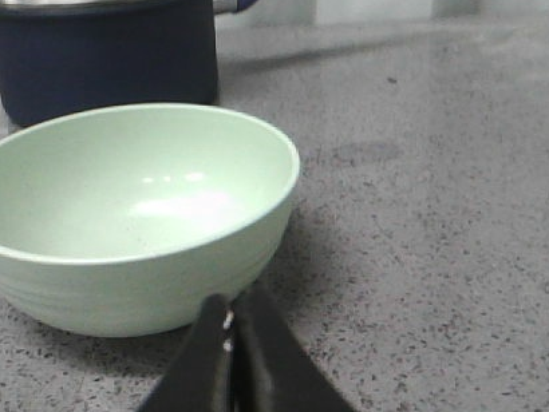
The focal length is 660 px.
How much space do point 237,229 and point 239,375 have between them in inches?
4.88

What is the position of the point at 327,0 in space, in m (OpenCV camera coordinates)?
(0.054, -0.211, 0.670)

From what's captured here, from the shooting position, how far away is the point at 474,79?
19.79 inches

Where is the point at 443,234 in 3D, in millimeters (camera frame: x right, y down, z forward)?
(78, 13, 312)

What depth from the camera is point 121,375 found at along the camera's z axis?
0.238m

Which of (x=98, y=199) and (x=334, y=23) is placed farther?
(x=334, y=23)

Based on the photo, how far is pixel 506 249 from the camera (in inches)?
11.86

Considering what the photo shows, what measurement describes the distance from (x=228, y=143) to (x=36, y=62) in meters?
0.171

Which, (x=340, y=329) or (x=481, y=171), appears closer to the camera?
(x=340, y=329)

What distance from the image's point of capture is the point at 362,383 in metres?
0.233

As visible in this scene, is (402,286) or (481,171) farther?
(481,171)

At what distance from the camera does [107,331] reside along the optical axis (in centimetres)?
22.4

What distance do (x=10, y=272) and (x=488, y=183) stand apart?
0.247m

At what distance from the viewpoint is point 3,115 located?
46.8cm

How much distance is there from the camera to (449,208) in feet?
1.097

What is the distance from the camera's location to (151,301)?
0.701 feet

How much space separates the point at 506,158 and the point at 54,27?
0.275m

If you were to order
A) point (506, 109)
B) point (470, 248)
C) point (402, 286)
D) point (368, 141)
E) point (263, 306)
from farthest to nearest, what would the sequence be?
point (506, 109) > point (368, 141) > point (470, 248) > point (402, 286) > point (263, 306)

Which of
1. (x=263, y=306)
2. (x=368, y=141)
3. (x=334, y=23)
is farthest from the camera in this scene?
(x=334, y=23)

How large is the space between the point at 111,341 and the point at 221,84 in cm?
29.6

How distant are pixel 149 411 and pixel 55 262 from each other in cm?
13.3

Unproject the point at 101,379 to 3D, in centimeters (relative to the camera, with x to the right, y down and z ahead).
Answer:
(-6.2, 6.1, 23.6)

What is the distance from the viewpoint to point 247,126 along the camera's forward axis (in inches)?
11.72
